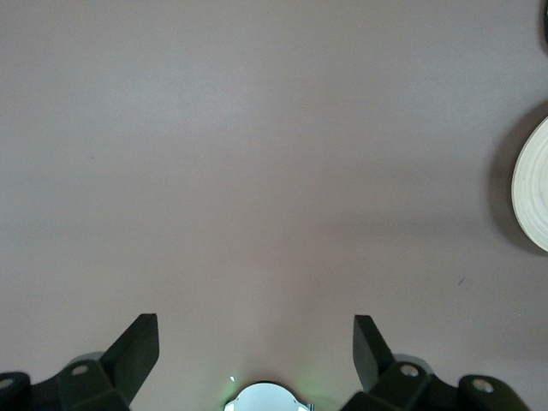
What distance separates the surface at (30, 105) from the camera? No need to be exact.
61 centimetres
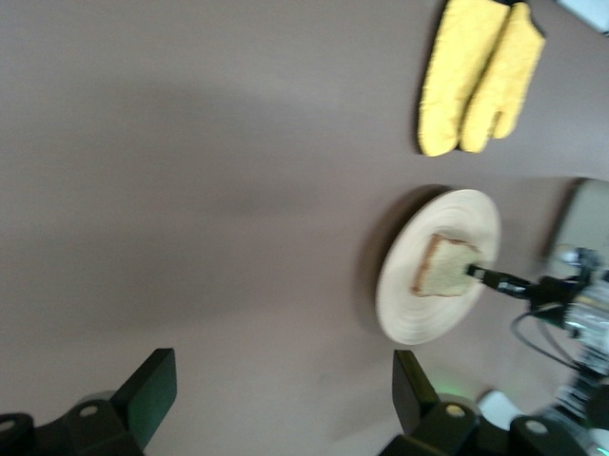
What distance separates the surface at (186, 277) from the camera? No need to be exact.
44 centimetres
